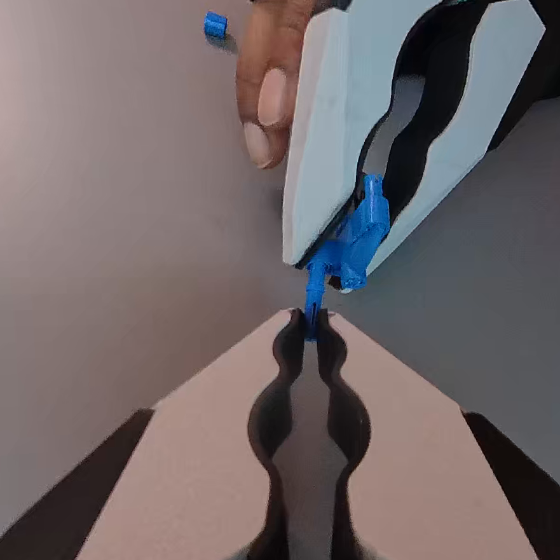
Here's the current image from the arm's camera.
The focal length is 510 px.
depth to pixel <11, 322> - 15.6 centimeters.
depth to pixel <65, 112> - 19.6 centimeters.
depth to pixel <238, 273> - 18.0 centimeters.
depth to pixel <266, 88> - 16.4 centimeters.
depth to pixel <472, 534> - 6.6 centimeters.
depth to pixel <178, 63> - 21.8 centimeters.
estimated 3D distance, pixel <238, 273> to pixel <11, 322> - 7.1 centimeters.
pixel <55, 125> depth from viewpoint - 19.3 centimeters.
